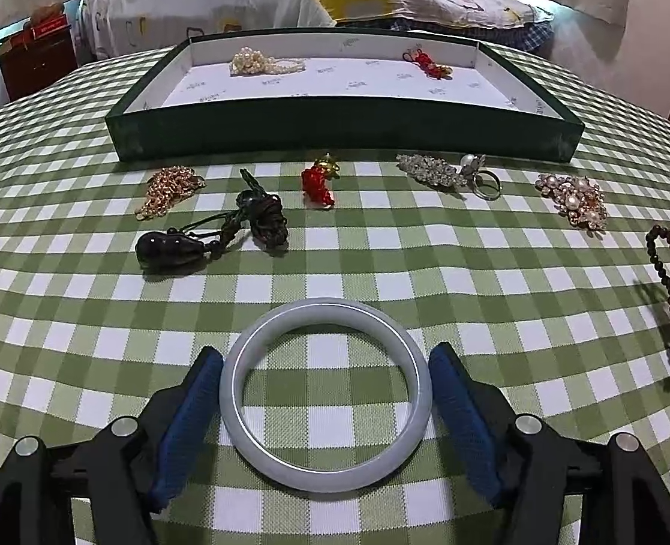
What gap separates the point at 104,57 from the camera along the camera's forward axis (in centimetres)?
132.8

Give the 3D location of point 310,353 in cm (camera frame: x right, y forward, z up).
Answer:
(-0.9, 13.0, -2.9)

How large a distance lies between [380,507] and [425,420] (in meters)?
0.032

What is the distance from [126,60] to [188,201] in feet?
1.257

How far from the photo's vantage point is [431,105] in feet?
0.650

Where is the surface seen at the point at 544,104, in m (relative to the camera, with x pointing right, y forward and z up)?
(0.179, 0.252, 0.140)

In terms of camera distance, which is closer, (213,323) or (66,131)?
(213,323)

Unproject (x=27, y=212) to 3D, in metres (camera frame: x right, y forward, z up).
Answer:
(-0.203, 0.178, 0.038)

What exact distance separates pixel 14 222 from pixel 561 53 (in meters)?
1.982

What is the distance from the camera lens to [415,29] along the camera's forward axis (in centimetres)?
70.5

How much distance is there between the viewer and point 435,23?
2.433 ft

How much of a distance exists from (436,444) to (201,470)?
0.076 metres

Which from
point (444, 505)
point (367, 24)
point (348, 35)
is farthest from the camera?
point (367, 24)

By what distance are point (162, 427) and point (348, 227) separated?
0.408ft

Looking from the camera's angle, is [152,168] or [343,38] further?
[343,38]

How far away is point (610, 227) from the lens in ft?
0.617

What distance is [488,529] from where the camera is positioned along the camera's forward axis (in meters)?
0.088

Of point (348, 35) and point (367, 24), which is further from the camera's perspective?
point (367, 24)

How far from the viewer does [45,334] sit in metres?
0.125

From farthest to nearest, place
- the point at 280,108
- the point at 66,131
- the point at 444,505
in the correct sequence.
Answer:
the point at 66,131, the point at 280,108, the point at 444,505

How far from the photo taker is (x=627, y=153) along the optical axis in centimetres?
27.2

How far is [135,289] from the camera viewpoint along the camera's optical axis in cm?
14.4

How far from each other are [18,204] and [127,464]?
232mm
